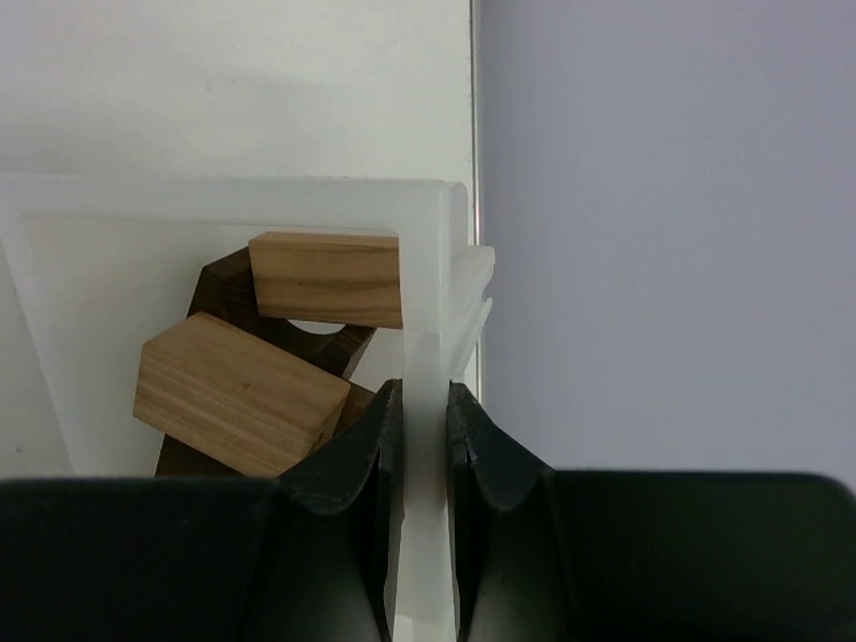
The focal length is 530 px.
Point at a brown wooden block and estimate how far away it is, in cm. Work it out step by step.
Location: (236, 397)
Opposite edges: (206, 453), (261, 341)
Size in pixels = √((261 − 206)² + (453 − 341)²) = 125 px
Real size ≈ 3.6 cm
Distance from the camera = focal length × real size / size in pixels = 530 × 3.6 / 125 = 15.3 cm
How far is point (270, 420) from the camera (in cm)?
14.4
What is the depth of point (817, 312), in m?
0.312
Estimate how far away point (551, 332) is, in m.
0.423
